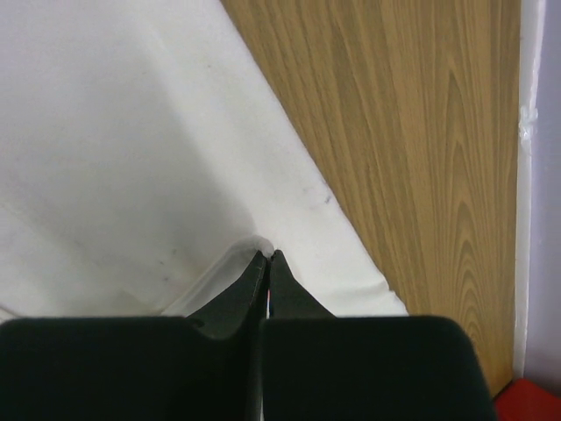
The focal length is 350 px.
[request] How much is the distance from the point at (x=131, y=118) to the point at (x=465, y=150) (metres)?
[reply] 0.207
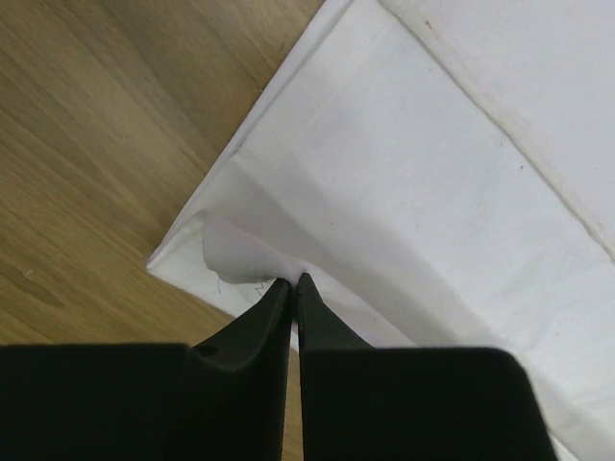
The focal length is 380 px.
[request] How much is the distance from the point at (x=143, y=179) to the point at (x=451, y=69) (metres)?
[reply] 0.158
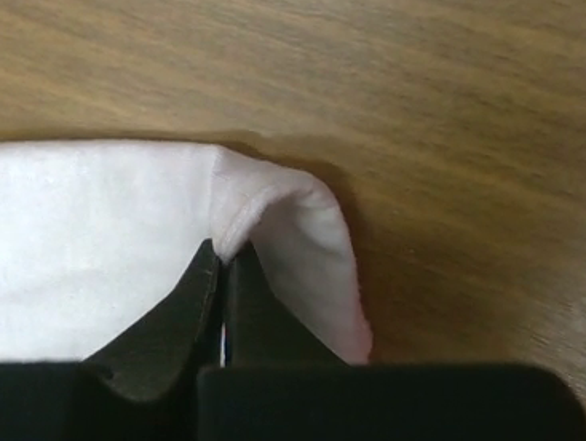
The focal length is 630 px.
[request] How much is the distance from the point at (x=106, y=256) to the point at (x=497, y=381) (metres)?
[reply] 0.146
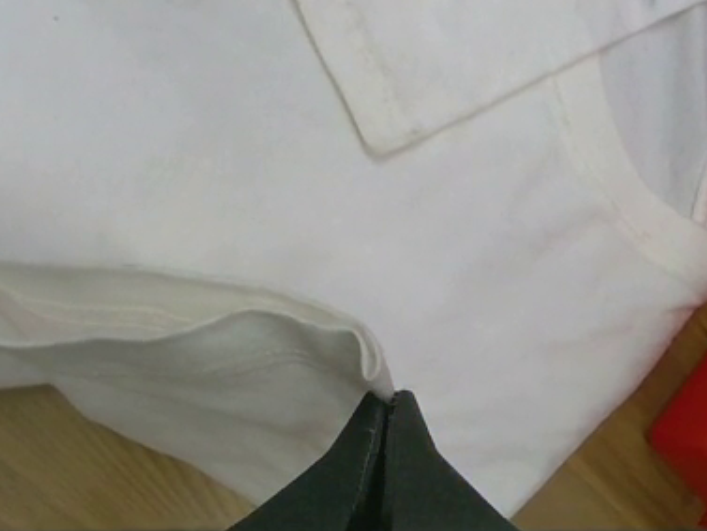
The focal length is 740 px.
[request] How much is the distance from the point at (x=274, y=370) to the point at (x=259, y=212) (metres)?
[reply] 0.115
